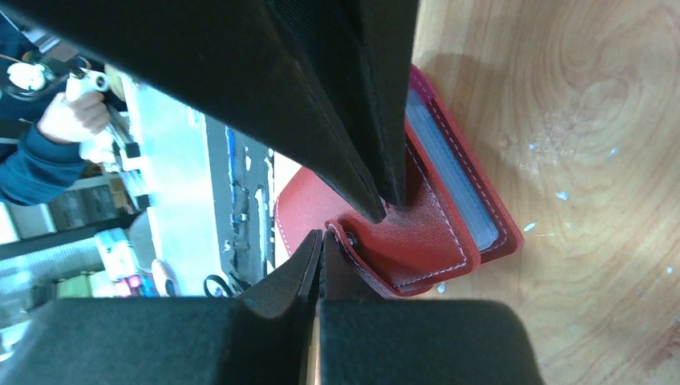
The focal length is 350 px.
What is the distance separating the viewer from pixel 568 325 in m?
0.103

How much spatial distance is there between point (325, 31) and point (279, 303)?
0.054 metres

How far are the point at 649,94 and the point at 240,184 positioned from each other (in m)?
0.257

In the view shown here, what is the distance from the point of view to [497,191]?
4.39 inches

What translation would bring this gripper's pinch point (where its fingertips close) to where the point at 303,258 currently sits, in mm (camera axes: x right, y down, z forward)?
(-4, 1, -43)

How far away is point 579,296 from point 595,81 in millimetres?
60

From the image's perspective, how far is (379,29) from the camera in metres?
0.056

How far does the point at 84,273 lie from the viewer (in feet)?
10.717

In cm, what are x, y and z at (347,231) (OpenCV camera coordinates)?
(0.4, 1.6, 13.7)

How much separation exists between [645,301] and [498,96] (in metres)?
0.067

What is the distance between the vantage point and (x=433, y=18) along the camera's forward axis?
116mm

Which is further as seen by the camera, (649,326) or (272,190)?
(272,190)

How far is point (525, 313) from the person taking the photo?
11.3 cm

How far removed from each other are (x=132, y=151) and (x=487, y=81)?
0.696m

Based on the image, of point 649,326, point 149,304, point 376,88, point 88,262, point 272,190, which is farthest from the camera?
point 88,262

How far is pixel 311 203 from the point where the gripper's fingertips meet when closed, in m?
0.015

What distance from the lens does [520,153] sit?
103 millimetres

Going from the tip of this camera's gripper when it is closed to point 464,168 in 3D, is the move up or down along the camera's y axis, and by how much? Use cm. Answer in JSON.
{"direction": "up", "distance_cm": 2.7}

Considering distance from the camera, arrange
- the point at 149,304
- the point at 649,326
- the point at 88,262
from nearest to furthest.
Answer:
the point at 149,304, the point at 649,326, the point at 88,262

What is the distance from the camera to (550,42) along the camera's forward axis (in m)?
0.090

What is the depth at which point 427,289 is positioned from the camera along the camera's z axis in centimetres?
11.6

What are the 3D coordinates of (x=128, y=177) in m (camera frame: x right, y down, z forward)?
(-0.443, -0.028, 0.729)

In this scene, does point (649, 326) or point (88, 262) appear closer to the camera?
point (649, 326)

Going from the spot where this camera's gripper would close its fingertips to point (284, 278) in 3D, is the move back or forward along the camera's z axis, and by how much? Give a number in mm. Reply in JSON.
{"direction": "back", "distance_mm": 60}

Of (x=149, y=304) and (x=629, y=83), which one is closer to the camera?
(x=149, y=304)

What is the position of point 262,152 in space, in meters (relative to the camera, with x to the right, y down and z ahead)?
(-0.052, -0.026, 0.241)

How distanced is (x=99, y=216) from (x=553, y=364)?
4.787 m
